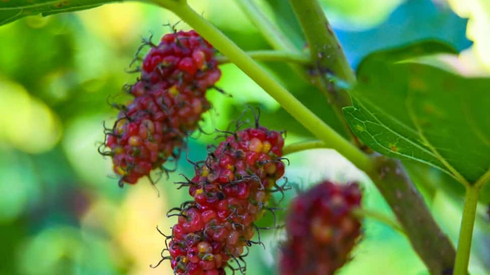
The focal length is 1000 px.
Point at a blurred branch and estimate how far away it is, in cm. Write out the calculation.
Location: (273, 57)
Edges: (218, 56), (308, 57)
Apparent size = sqrt((308 - 218)^2 + (57 - 56)^2) = 90 px
Actual size ≈ 1.5 cm
Depth = focal length * actual size / apparent size = 1000 * 1.5 / 90 = 16.7 cm
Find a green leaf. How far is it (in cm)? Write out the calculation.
Location: (408, 30)
Edges: (341, 41), (467, 20)
Apparent size = sqrt((467 - 341)^2 + (41 - 20)^2) = 128 px
Actual size ≈ 2.9 cm
Depth = focal length * actual size / apparent size = 1000 * 2.9 / 128 = 22.7 cm
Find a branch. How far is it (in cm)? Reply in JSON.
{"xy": [303, 146], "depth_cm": 16.0}
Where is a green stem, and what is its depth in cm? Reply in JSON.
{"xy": [463, 248], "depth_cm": 15.9}
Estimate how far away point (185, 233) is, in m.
0.159
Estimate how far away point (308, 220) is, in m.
0.206
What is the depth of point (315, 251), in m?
0.204
